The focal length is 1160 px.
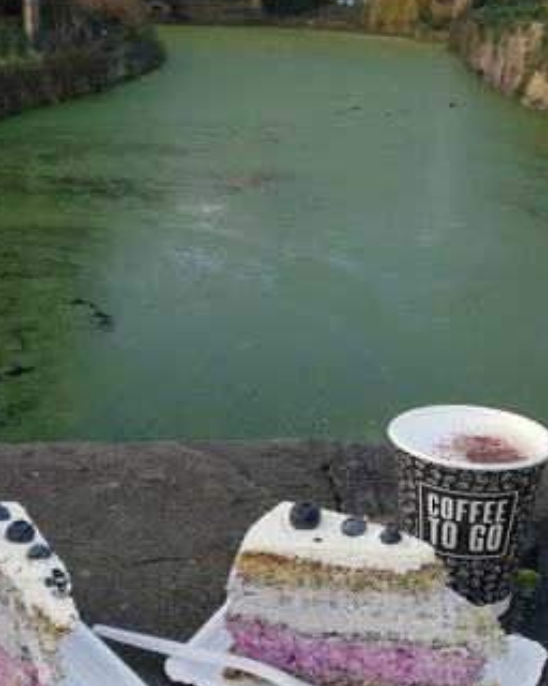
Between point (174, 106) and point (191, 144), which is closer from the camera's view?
point (191, 144)

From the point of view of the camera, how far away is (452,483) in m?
2.19

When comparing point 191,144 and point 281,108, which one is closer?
point 191,144

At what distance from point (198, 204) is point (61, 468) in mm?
11838

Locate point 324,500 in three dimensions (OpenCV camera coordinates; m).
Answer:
(0.13, 0.40, 2.99)

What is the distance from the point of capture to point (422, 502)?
2.22m

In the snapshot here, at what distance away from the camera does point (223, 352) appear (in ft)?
29.6

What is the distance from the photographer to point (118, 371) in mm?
8506

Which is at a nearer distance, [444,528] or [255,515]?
[444,528]

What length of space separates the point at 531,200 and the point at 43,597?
14.7m

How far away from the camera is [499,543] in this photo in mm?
2231

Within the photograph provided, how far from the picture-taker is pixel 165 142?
19155 millimetres

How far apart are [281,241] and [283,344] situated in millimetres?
3810

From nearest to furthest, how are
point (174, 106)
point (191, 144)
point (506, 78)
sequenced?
point (191, 144) < point (174, 106) < point (506, 78)

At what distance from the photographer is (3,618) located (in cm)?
188

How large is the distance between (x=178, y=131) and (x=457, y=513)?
18684 mm

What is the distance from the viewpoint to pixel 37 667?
1826 millimetres

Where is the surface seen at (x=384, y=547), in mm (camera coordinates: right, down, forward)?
(185, 343, 1975)

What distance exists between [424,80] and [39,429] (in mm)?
25560

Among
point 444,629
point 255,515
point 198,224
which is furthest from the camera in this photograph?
point 198,224

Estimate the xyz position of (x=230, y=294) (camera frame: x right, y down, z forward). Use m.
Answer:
(-0.41, -0.45, 10.73)

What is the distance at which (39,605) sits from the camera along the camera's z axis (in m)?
1.83

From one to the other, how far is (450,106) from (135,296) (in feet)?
54.6
